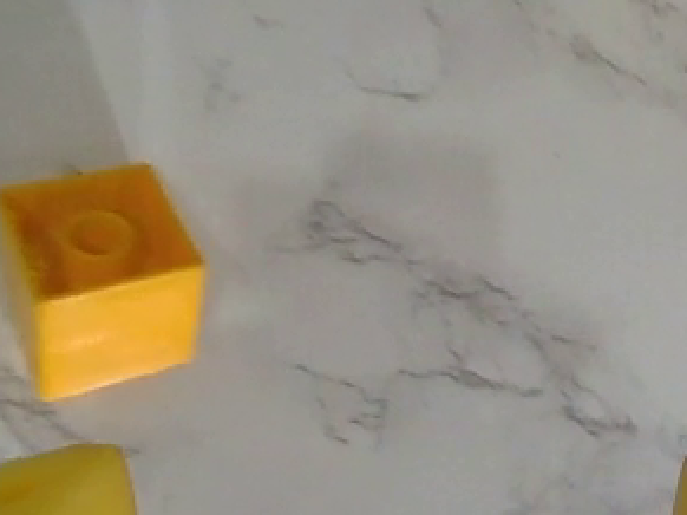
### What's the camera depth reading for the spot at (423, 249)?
Roughly 9.3 in.

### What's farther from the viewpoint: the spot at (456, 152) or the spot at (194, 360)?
That would be the spot at (456, 152).

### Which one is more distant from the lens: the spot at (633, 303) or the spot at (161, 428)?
The spot at (633, 303) is further away.

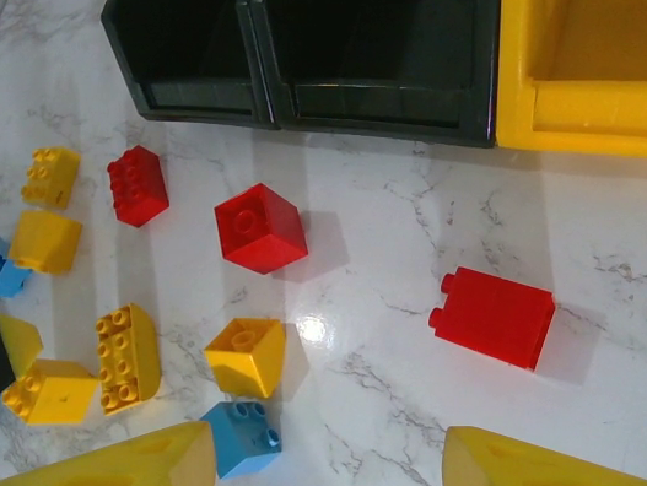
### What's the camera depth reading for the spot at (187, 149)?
Roughly 13.8 in.

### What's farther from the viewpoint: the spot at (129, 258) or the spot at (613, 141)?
That would be the spot at (129, 258).

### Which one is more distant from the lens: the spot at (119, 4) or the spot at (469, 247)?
The spot at (119, 4) is further away.

